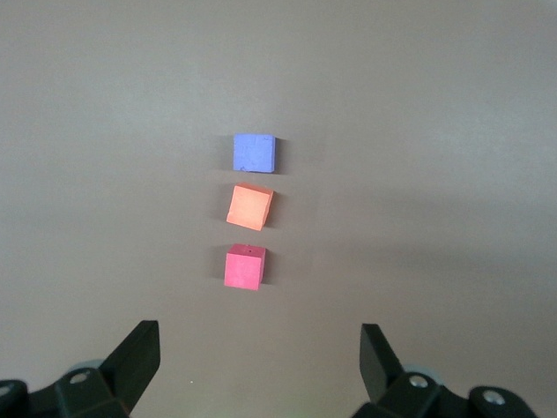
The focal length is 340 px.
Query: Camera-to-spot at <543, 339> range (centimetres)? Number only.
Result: 61.6
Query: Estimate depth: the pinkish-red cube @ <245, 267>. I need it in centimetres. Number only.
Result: 58.0
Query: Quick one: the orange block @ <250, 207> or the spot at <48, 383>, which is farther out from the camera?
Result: spot at <48, 383>
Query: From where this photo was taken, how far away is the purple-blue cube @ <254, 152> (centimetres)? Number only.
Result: 54.7
